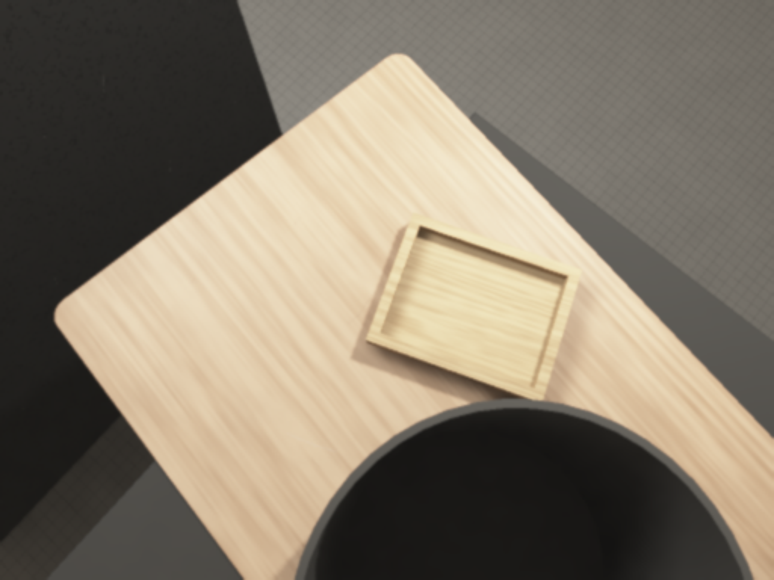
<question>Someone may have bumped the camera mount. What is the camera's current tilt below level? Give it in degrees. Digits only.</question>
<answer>77</answer>
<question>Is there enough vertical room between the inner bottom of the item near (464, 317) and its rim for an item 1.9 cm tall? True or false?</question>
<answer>False</answer>
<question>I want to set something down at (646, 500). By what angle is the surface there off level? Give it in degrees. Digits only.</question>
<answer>88</answer>
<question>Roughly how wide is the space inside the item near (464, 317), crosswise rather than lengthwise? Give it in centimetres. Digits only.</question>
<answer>8.2</answer>
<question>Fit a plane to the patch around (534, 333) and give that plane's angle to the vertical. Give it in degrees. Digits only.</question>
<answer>90</answer>
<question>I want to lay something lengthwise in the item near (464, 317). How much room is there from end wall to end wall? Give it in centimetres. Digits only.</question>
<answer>10.9</answer>
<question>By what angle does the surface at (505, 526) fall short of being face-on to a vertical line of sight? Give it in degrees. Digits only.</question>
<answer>0</answer>
